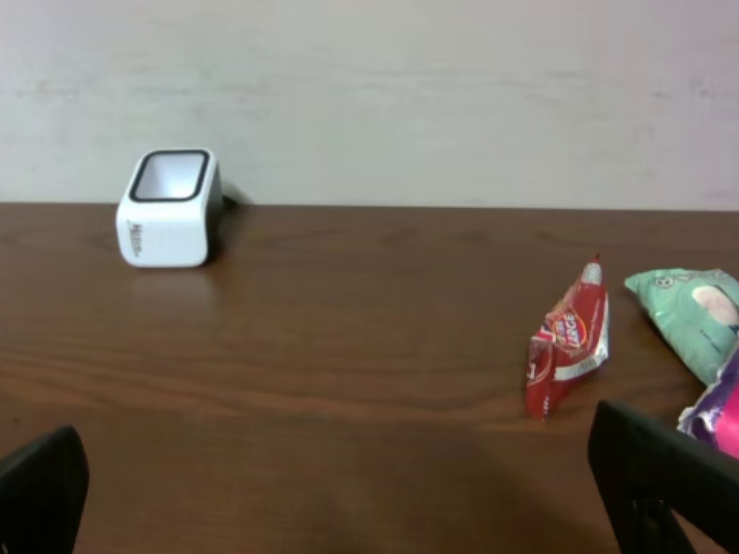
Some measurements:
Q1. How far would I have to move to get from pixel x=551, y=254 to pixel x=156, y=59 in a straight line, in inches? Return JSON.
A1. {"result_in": 18.4}

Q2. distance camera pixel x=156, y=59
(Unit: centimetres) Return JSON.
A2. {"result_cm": 52.6}

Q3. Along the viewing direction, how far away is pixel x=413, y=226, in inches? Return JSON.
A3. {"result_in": 22.2}

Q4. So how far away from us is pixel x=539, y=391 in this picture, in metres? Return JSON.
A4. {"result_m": 0.327}

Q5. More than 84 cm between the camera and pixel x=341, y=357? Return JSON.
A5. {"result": false}

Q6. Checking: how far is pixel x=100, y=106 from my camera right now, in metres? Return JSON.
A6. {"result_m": 0.555}

